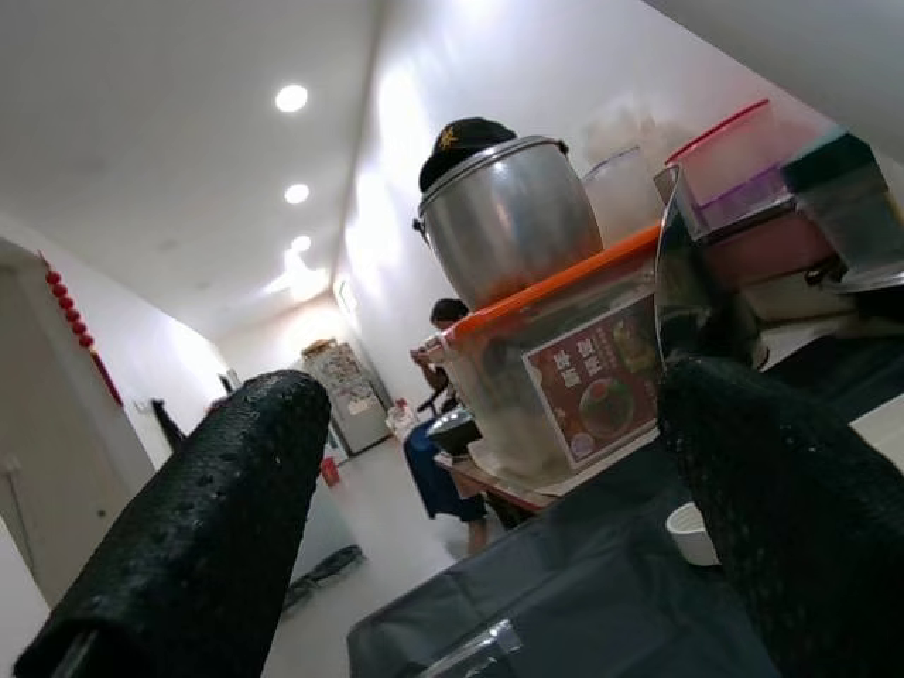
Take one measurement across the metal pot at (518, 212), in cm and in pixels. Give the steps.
Real span ~ 29.7 cm
Edge pixels: (436, 254), (579, 182)
Span in pixels = sqrt((579 - 436)**2 + (254 - 182)**2) = 160 px
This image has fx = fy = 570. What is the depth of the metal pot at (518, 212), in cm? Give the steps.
Depth = focal length * real span / span in pixels = 570 * 29.7 / 160 = 105.8 cm
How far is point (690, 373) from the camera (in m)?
0.097
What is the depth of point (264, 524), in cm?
7.3
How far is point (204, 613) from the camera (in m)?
0.061
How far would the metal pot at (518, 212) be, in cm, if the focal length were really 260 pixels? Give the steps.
Depth = focal length * real span / span in pixels = 260 * 29.7 / 160 = 48.3 cm
